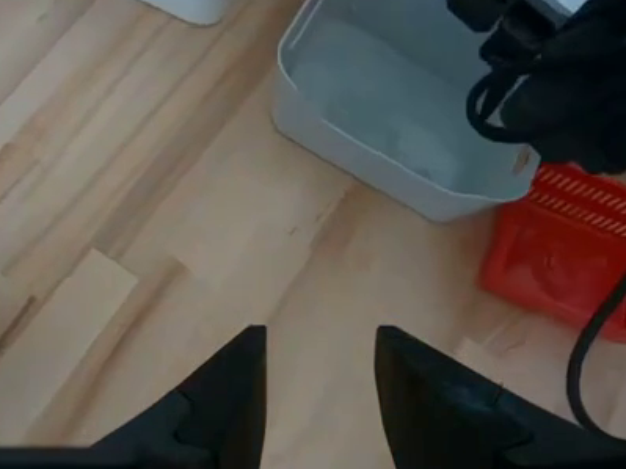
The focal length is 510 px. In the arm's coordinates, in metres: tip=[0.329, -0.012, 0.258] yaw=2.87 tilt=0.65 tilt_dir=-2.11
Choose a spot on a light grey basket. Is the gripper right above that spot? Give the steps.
Light grey basket: pixel (380, 65)
Going straight down, the gripper lands at: (223, 391)
Offset right in the image: about 0.126 m
Offset up in the image: about 0.273 m
Image right, in the arm's axes = (cos(yaw), sin(yaw)) = (cos(2.87), sin(2.87)) = (-0.963, 0.268)
Image up, in the arm's axes = (-sin(yaw), cos(yaw)) = (-0.268, -0.963)
Move = offset right * image right + offset up * image up = 0.126 * (-0.963, 0.268) + 0.273 * (-0.268, -0.963) = (-0.195, -0.229) m
Target = tip + move = (0.329, -0.012) + (-0.195, -0.229) = (0.134, -0.241) m
Length of the move = sqrt((-0.195)^2 + (-0.229)^2) = 0.301 m
Lined up (within 0.02 m)? 0.301 >= 0.02, so no
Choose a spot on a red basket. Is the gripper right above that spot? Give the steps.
Red basket: pixel (571, 229)
Going straight down, the gripper lands at: (223, 391)
Offset right in the image: about 0.296 m
Offset up in the image: about 0.135 m
Image right, in the arm's axes = (cos(yaw), sin(yaw)) = (cos(2.87), sin(2.87)) = (-0.963, 0.268)
Image up, in the arm's axes = (-sin(yaw), cos(yaw)) = (-0.268, -0.963)
Move = offset right * image right + offset up * image up = 0.296 * (-0.963, 0.268) + 0.135 * (-0.268, -0.963) = (-0.321, -0.051) m
Target = tip + move = (0.329, -0.012) + (-0.321, -0.051) = (0.008, -0.063) m
Length of the move = sqrt((-0.321)^2 + (-0.051)^2) = 0.325 m
Lined up (within 0.02 m)? 0.325 >= 0.02, so no
